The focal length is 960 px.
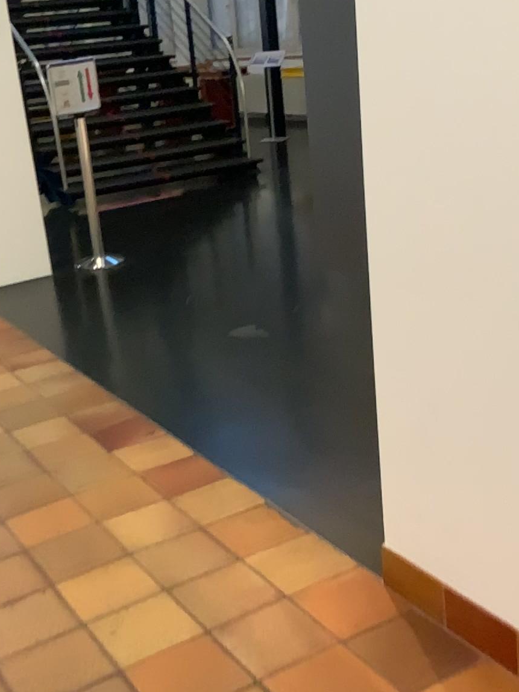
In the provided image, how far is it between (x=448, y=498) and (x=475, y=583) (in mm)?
210

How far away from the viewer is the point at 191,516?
3.14 m

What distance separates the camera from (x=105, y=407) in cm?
411

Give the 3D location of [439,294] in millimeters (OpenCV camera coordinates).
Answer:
(402, -116, 2168)

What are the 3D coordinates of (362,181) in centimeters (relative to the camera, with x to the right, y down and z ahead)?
(24, -39, 227)

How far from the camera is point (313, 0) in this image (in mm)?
2283

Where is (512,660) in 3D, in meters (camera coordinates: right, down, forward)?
(0.58, 0.72, 2.25)

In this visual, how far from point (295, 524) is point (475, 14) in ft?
5.57

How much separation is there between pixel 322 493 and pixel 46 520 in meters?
0.92

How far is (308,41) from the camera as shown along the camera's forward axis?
2.34 meters

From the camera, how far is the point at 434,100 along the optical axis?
6.62 feet

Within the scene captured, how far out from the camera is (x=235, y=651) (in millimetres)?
2435

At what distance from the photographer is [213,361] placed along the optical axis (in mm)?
4507

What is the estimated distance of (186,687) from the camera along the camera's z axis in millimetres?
2323

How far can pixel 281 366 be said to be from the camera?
4.36 meters
